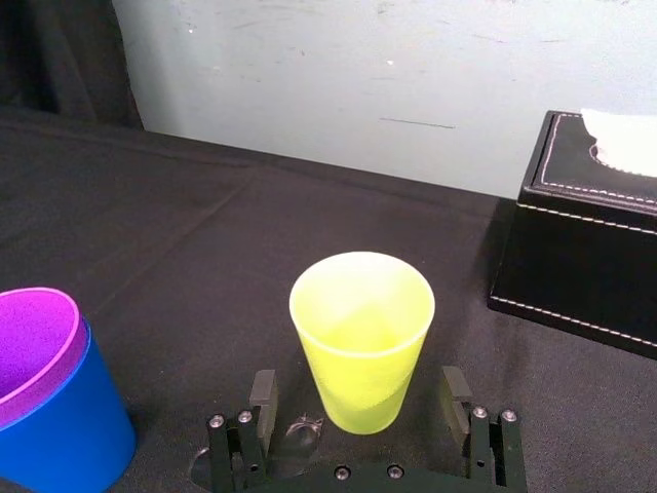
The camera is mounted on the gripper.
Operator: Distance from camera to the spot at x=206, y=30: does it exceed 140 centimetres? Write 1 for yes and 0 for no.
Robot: 0
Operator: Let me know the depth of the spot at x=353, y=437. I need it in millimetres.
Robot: 213 millimetres
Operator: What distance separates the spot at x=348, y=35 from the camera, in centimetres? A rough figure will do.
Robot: 62 centimetres
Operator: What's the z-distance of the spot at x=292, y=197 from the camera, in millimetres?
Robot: 402 millimetres
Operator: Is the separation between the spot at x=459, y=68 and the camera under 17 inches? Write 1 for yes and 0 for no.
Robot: 0
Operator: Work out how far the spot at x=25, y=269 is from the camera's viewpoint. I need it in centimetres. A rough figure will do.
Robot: 34 centimetres
